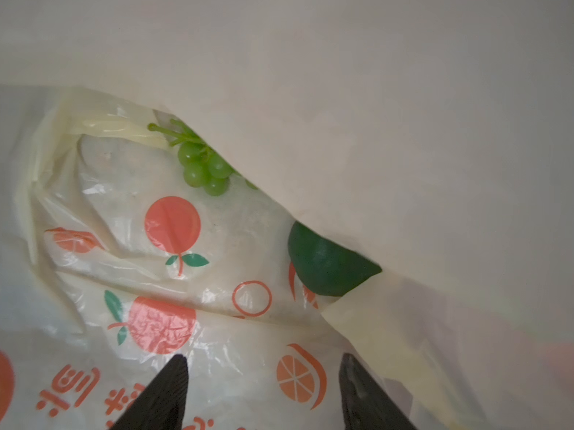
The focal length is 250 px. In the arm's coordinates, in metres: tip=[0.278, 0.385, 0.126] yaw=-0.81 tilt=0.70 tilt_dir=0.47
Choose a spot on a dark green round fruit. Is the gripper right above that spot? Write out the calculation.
Dark green round fruit: pixel (333, 268)
Going straight down, the gripper lands at: (230, 316)
Gap right in the image ≈ 0.071 m
Gap up in the image ≈ 0.036 m
Image right, in the arm's axes = (cos(yaw), sin(yaw)) = (cos(-0.81), sin(-0.81)) = (0.689, -0.724)
Image up, in the arm's axes = (-sin(yaw), cos(yaw)) = (0.724, 0.689)
Move = gap right × image right + gap up × image up = 0.071 × (0.689, -0.724) + 0.036 × (0.724, 0.689) = (0.075, -0.027) m
Target = tip + move = (0.278, 0.385) + (0.075, -0.027) = (0.353, 0.358) m
Distance to move = √(0.075² + (-0.027)²) = 0.080 m
Lined up (within 0.02 m)? 0.080 ≥ 0.02, so no
